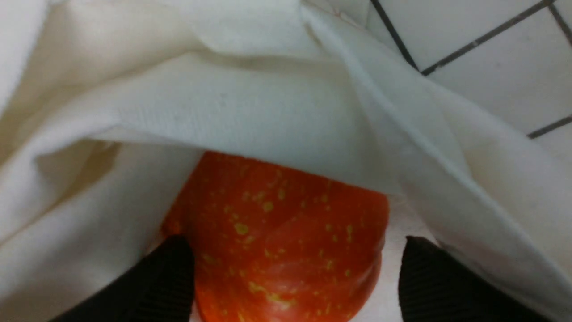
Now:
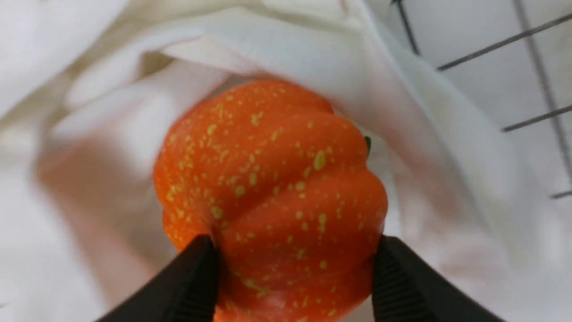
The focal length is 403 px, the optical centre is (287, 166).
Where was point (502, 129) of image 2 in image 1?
[535, 134]
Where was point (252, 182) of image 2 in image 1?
moved
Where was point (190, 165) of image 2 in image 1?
moved
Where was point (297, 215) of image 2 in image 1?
moved
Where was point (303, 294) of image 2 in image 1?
moved
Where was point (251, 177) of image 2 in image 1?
moved
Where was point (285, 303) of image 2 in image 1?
moved
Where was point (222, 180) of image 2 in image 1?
moved
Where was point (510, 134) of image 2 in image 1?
[547, 139]
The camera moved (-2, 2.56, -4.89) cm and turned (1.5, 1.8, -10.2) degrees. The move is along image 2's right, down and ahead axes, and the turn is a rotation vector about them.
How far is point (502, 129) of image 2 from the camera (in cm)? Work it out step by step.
In image 1: (535, 134)
Lens distortion: small
Corrected for the turn = (535, 134) rotated by (-1.5, -1.8, 10.2) degrees = (519, 187)
Shift in y = 187 − 129 = 58 px
Pixels from centre = 187 − 166 = 21 px
Depth = (focal length × move down − pixels from centre × move ahead) / shift = (403 × 2.56 − 21 × (-4.89)) / 58 = (1031.68 − (-102.69)) / 58 = 1134.37 / 58 = 19.6 cm
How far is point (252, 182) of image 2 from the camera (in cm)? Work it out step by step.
In image 1: it moved, so can't triangulate
Depth ≈ 9.4 cm
